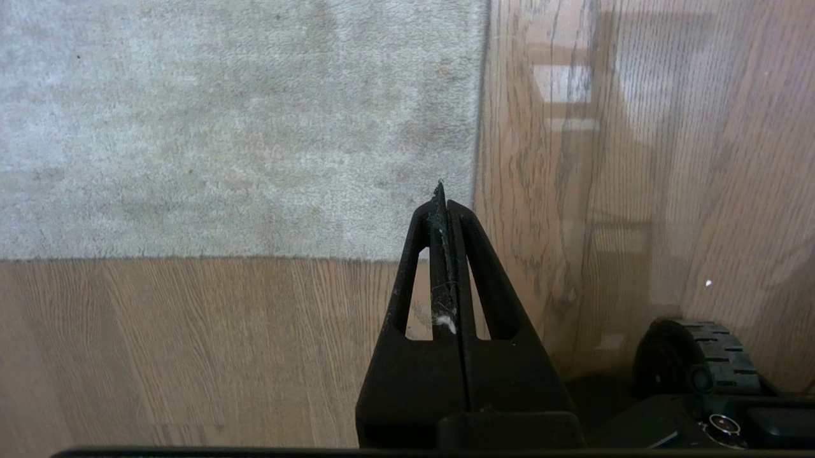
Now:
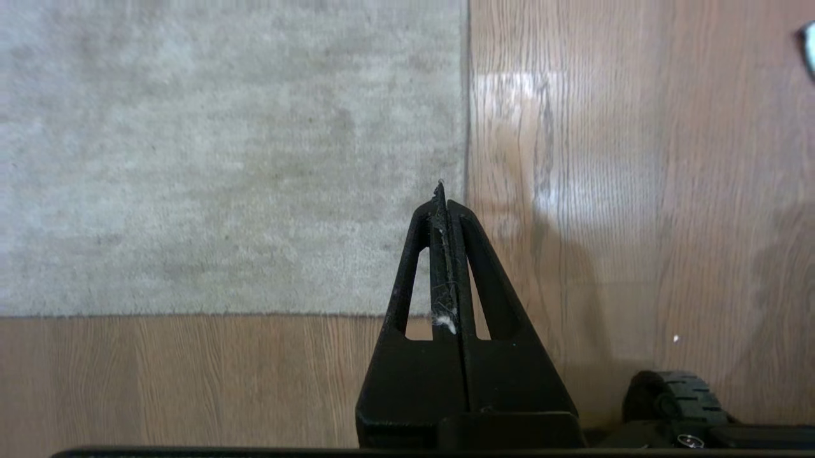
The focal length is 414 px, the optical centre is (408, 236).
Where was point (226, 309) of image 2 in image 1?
[202, 252]
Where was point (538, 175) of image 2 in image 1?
[573, 91]
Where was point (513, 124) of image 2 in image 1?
[547, 21]
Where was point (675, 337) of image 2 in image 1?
[707, 281]
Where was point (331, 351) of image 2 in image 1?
[323, 295]
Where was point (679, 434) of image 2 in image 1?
[711, 413]
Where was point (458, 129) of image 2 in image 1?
[474, 30]
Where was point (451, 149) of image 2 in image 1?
[463, 59]
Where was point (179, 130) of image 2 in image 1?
[107, 32]
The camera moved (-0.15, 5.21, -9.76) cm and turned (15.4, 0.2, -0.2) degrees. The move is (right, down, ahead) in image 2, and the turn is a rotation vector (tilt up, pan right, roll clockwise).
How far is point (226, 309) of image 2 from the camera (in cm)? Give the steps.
In image 1: (202, 252)
Lens distortion: small
Without the rotation = (202, 252) rotated by (-15.4, -0.2, 0.2) degrees = (190, 367)
Shift in y = 367 - 309 = 58 px
Pixels from centre = 367 - 236 = 131 px
Depth = (focal length * move down - pixels from centre * move ahead) / shift = (414 * 5.21 - 131 * (-9.76)) / 58 = (2156.94 - (-1278.56)) / 58 = 3435.5 / 58 = 59.2 cm
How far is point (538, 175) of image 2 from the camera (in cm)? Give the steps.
In image 1: (573, 91)
Lens distortion: small
Without the rotation = (573, 91) rotated by (-15.4, -0.2, 0.2) degrees = (563, 208)
Shift in y = 208 - 175 = 33 px
Pixels from centre = 208 - 236 = -28 px
Depth = (focal length * move down - pixels from centre * move ahead) / shift = (414 * 5.21 - (-28) * (-9.76)) / 33 = (2156.94 - 273.28) / 33 = 1883.66 / 33 = 57.1 cm
